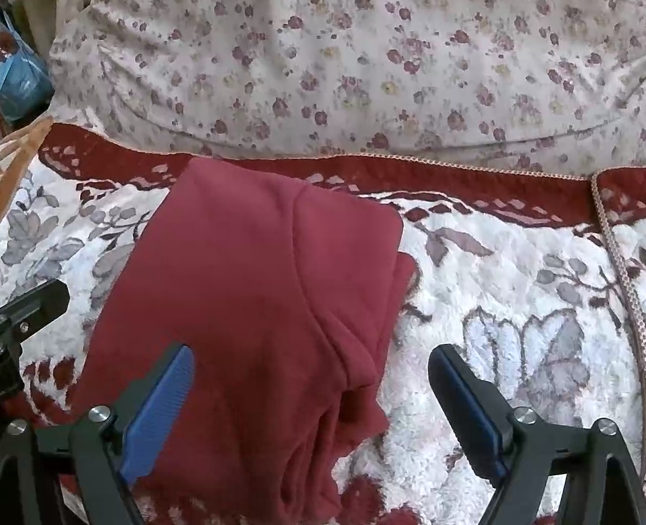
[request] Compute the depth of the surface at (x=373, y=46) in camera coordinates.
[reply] It's roughly 15.9 inches from the lens.
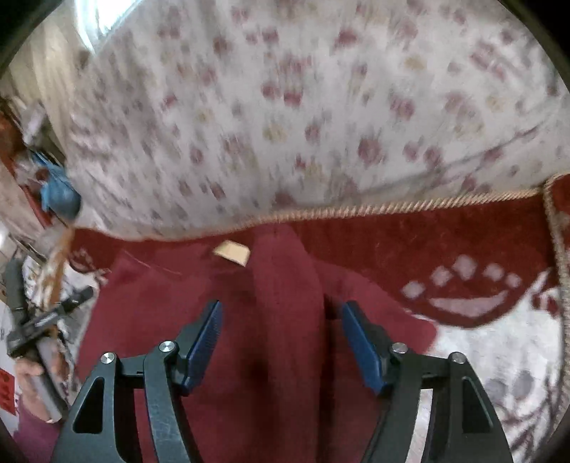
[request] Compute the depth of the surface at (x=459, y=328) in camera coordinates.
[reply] It's roughly 4.5 inches from the lens.
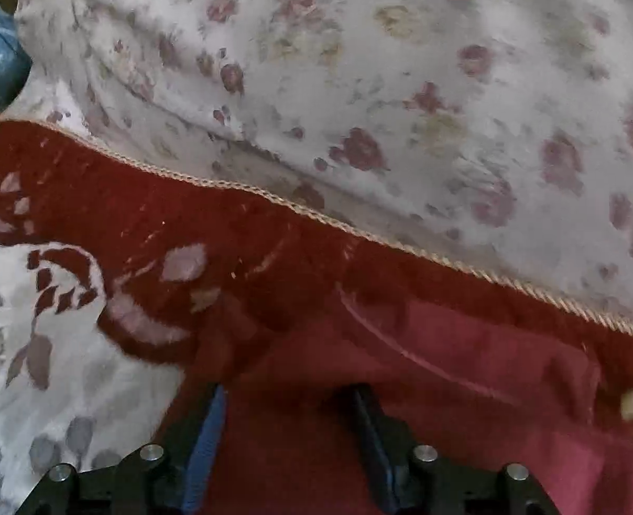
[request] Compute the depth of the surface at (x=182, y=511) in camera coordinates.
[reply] It's roughly 2.1 inches from the lens.
